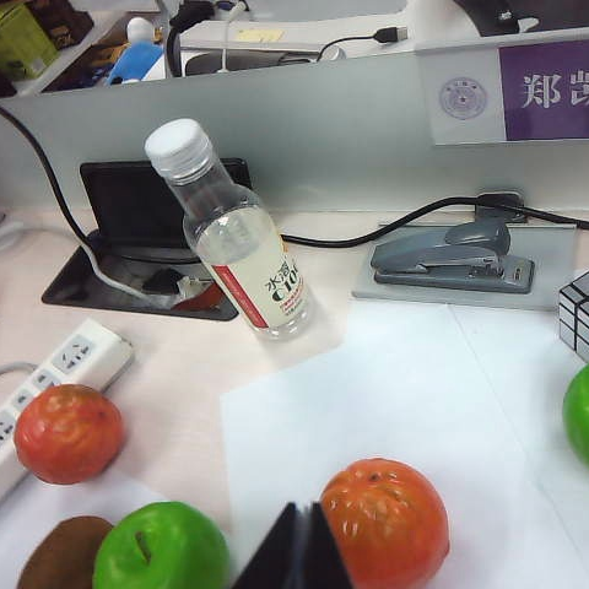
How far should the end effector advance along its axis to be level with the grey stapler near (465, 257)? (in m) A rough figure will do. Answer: ~0.33 meters.
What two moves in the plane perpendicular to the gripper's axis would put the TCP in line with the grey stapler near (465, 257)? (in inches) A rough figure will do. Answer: Right by 4 inches, down by 5 inches.
